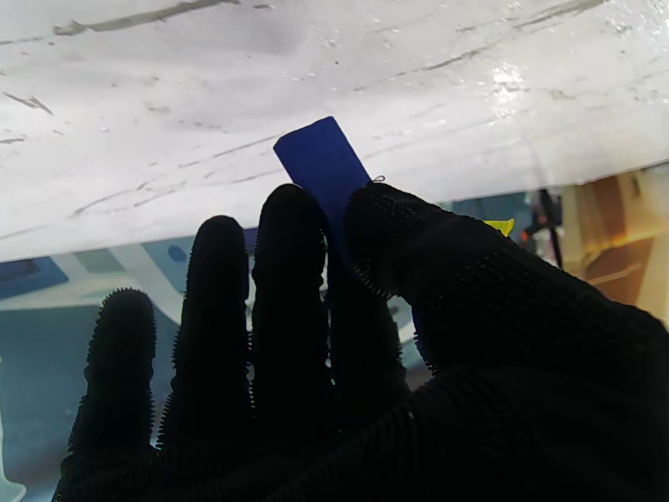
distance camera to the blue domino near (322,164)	105 mm.
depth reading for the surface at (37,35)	72 mm.
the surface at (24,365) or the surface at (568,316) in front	The surface at (568,316).
